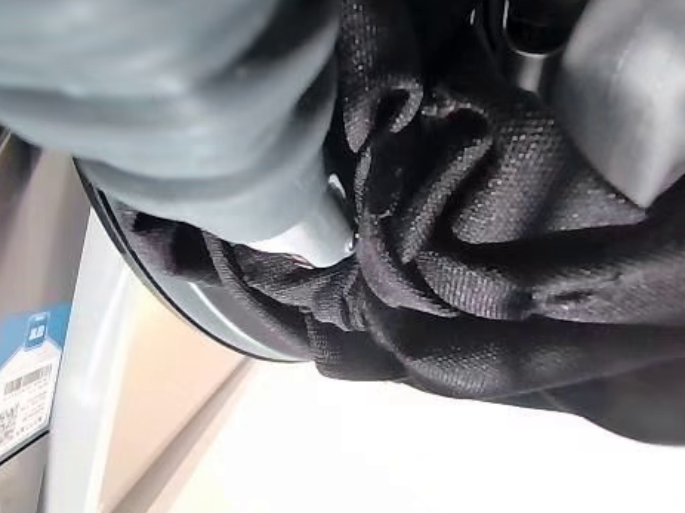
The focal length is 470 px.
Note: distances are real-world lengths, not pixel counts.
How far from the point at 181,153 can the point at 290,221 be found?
0.019 metres

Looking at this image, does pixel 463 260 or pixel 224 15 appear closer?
pixel 224 15

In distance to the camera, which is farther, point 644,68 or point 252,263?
point 252,263

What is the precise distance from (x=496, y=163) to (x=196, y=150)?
0.042 meters

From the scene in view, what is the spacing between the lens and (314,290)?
0.346 feet

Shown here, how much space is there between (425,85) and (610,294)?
0.043 m

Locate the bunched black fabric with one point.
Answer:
[506,223]

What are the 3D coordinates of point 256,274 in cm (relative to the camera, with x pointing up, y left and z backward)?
(-0.4, 2.0, -11.2)

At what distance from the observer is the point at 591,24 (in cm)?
7.0

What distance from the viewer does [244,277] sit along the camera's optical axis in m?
0.112

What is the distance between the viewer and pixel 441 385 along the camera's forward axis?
85mm

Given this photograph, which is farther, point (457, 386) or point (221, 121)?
point (457, 386)

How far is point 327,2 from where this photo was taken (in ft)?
0.207

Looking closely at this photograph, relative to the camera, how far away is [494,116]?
6.9 centimetres

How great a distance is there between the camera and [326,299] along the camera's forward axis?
105mm

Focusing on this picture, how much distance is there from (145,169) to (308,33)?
0.029 m

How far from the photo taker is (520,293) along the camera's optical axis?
7.0 cm

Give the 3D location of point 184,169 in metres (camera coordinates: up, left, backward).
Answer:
(0.012, 0.022, -0.065)
